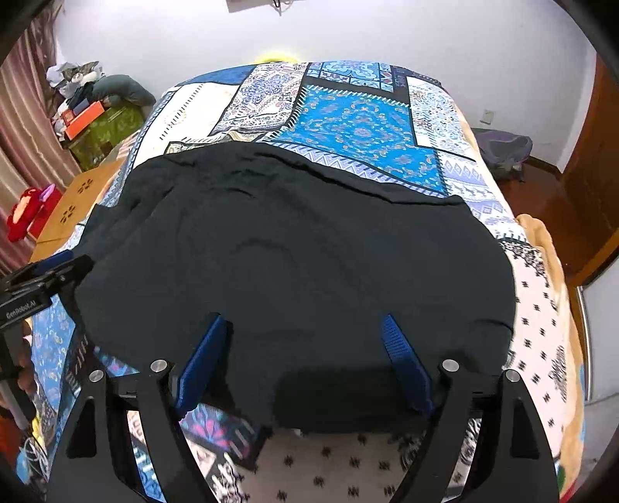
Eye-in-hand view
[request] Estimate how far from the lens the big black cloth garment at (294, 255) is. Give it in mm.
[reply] Roughly 141 millimetres.
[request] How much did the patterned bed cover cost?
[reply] Can't tell from the photo.
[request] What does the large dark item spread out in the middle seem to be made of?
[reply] It seems to be made of soft black fabric.
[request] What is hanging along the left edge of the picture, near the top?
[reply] It is a pinkish-brown curtain hanging in folds.
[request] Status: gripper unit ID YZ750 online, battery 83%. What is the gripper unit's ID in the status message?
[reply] The gripper unit's ID is YZ750.
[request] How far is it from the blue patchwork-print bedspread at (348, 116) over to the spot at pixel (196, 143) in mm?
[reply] Roughly 295 millimetres.
